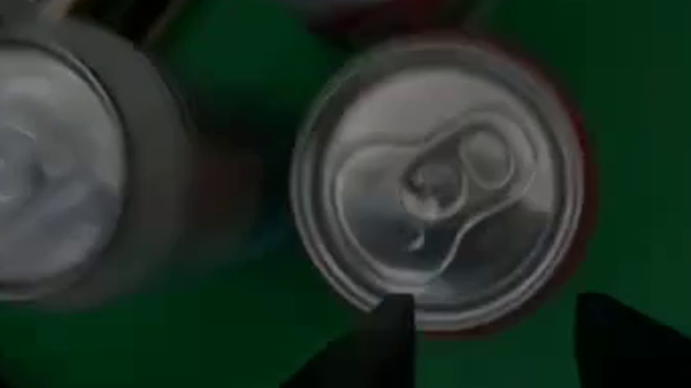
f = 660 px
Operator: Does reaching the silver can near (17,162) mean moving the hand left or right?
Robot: left
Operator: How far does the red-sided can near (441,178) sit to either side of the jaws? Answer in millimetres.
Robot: left by 8
